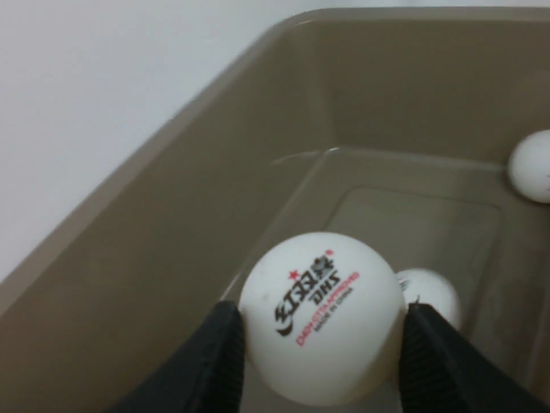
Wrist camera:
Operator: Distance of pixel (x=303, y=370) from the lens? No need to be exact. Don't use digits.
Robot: eleven centimetres
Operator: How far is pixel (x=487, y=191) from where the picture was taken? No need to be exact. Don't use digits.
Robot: thirty-one centimetres
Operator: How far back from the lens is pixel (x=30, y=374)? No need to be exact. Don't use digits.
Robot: twenty-one centimetres
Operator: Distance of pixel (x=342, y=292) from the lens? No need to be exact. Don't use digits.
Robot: eleven centimetres
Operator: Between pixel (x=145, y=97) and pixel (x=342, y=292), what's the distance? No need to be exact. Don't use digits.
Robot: nineteen centimetres
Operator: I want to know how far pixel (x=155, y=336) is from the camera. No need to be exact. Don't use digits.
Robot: twenty-six centimetres
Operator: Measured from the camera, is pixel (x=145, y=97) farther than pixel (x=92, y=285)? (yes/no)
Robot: yes
